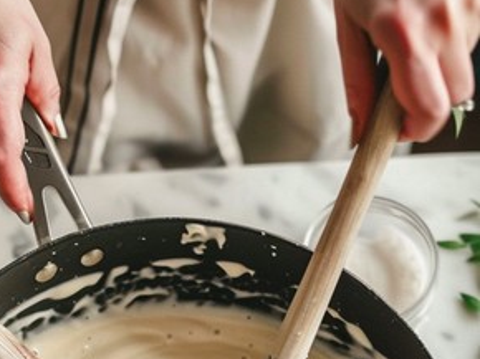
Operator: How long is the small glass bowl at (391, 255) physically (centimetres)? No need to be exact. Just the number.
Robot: 7
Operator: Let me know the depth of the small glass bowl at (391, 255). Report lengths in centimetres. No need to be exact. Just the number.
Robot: 101
